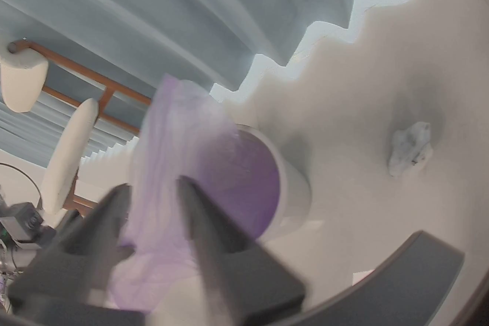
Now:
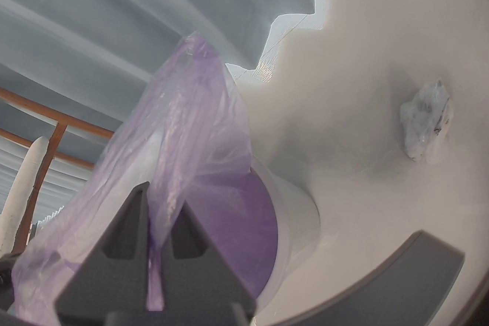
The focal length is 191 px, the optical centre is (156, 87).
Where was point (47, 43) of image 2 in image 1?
[102, 17]
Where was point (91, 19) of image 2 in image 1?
[149, 3]
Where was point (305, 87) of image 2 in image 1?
[324, 92]
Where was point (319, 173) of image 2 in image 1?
[318, 165]
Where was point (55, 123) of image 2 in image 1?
[104, 87]
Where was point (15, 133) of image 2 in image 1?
[59, 91]
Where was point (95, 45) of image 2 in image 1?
[149, 25]
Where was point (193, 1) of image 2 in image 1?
[244, 1]
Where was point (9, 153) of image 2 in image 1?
[49, 107]
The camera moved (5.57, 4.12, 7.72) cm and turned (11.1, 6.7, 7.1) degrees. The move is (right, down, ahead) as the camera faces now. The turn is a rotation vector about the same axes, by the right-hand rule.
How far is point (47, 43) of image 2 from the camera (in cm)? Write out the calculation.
Same point in image 1: (102, 17)
Lens distortion: too large to triangulate
Depth ~ 47.8 cm
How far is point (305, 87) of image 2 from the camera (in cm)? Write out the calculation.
Same point in image 1: (324, 92)
Lens distortion: too large to triangulate
Depth ~ 33.3 cm
